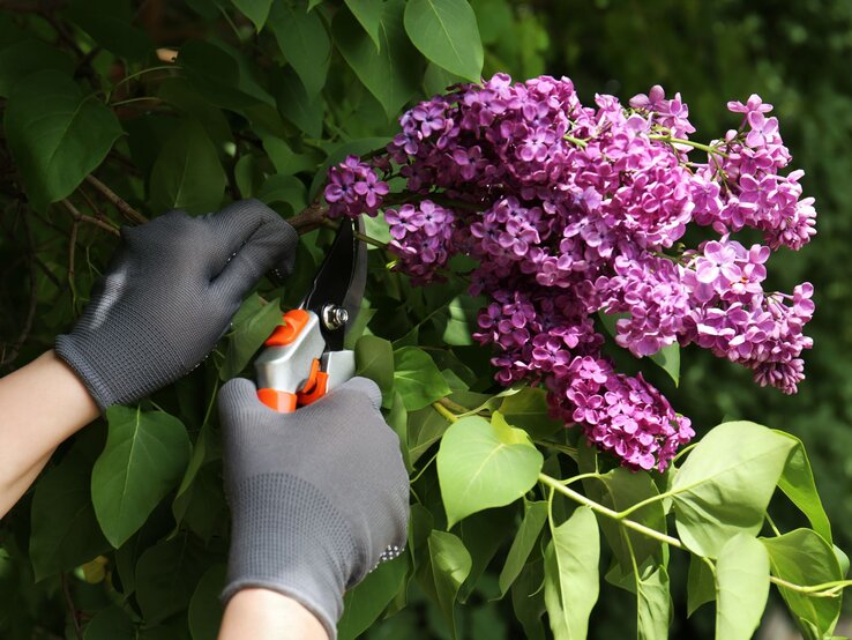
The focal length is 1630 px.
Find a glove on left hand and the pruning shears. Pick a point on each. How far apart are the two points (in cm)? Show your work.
Glove on left hand: at (171, 297), depth ≈ 89.5 cm
Pruning shears: at (316, 330), depth ≈ 90.3 cm
Difference across the image ≈ 8.2 cm
Depth difference = 90.3 - 89.5 = 0.8 cm
Straight-line distance = sqrt(difference across the image^2 + depth difference^2) = sqrt(8.2^2 + 0.8^2) = 8.2 cm
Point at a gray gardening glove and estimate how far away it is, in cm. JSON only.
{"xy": [312, 493], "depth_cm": 83.3}
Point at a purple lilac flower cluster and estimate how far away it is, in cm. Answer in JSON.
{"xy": [604, 240], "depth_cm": 86.3}
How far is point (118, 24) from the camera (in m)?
1.04
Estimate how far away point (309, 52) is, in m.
1.01
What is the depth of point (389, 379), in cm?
90.8
